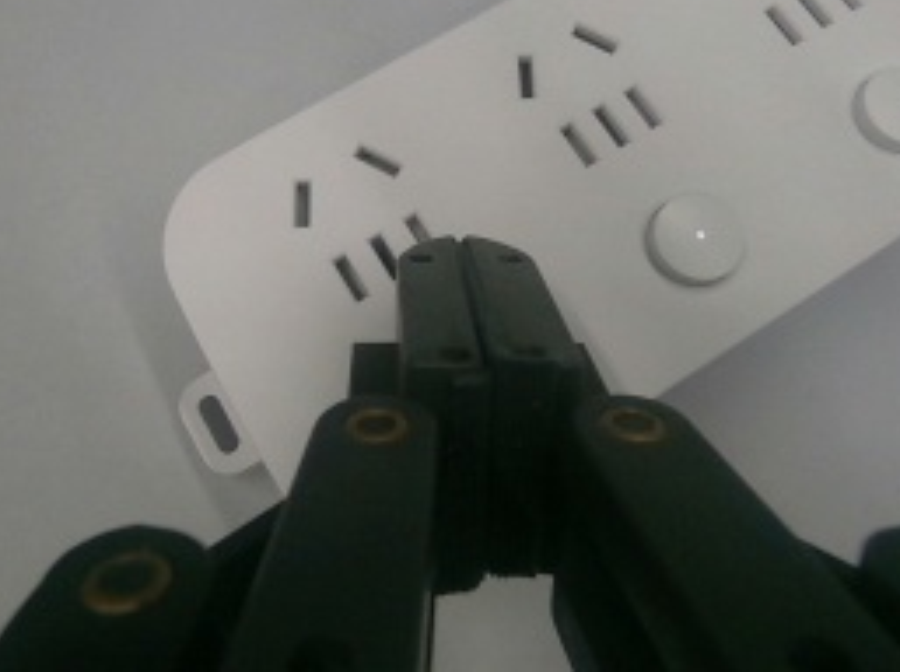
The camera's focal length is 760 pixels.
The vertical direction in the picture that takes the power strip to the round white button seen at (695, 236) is down.
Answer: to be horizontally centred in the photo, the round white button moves left.
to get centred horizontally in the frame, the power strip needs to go left.
